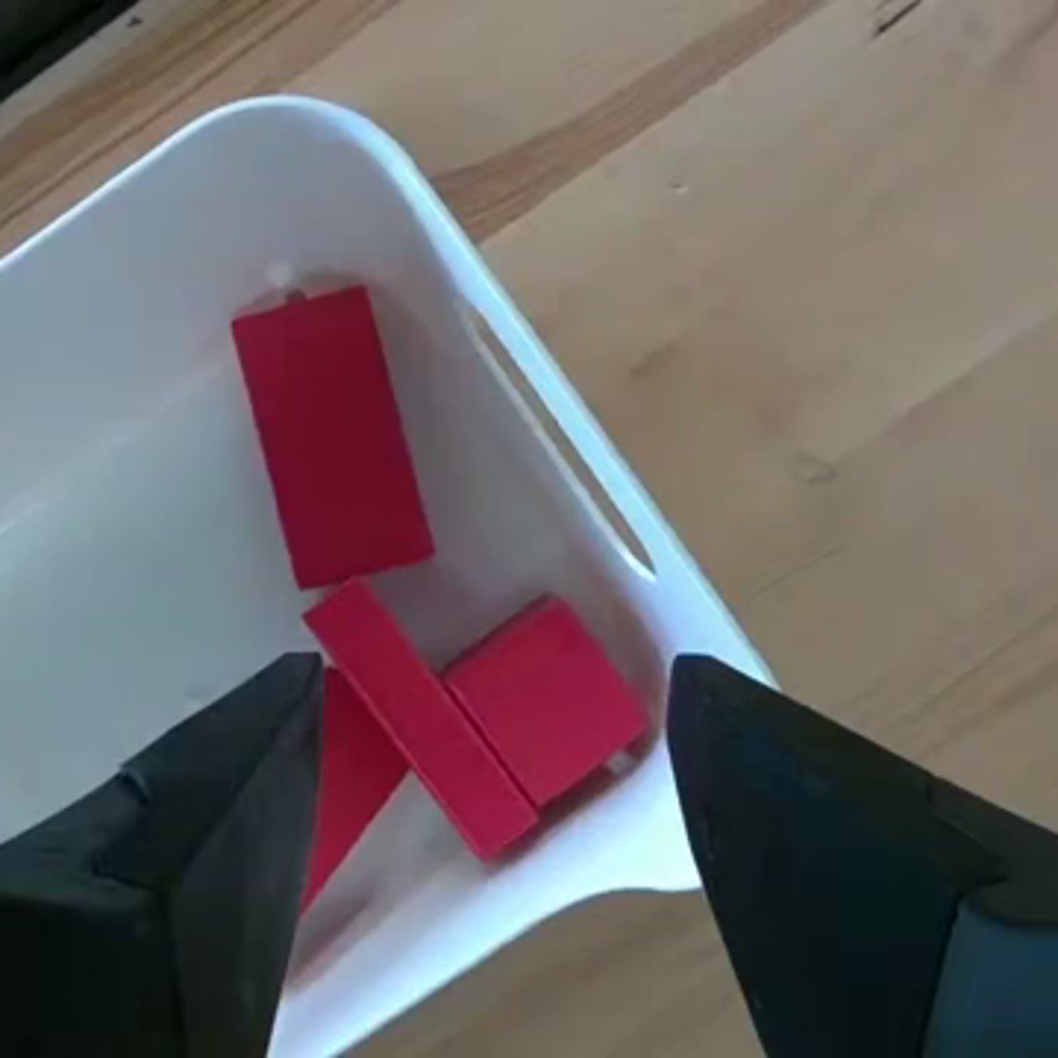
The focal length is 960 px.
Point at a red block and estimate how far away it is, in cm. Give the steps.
Location: (321, 401)
Edges: (295, 300), (366, 570)
Size in pixels = √((366 - 295)² + (570 - 300)²) = 279 px
Actual size ≈ 6.0 cm
Depth = focal length × actual size / size in pixels = 960 × 6.0 / 279 = 20.6 cm
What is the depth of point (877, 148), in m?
0.219
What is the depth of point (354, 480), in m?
0.207
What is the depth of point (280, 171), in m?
0.157
